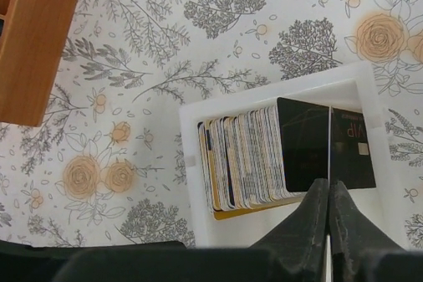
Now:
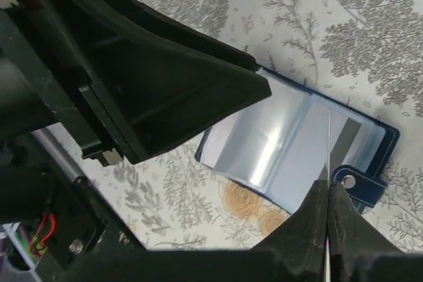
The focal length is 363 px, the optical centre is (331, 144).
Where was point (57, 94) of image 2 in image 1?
out of view
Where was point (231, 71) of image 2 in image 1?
moved
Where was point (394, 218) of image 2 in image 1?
out of view
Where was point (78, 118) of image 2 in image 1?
moved
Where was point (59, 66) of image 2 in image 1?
out of view
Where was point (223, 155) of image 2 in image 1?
out of view
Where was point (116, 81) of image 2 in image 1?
out of view
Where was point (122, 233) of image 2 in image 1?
out of view
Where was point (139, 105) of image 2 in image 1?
out of view
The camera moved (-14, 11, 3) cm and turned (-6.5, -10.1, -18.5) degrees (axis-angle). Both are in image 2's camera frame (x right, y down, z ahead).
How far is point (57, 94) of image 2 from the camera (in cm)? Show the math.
Same point in image 1: out of view, so can't triangulate
Depth by eye ≈ 15.8 cm
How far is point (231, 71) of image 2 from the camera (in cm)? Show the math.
Same point in image 1: it moved, so can't triangulate
Depth by eye ≈ 19.8 cm
